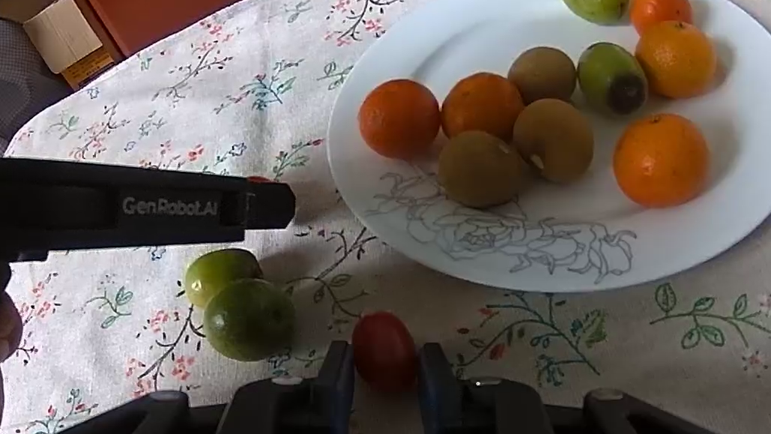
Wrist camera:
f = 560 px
Input: Edge to edge, how wide is the green fruit near (249,314)? No need to be exact.
Output: I'd say 31 mm.
Input: Of the tomato near (383,344) and the green fruit near (249,314), which lies nearer to the camera?
Output: Closer: the tomato
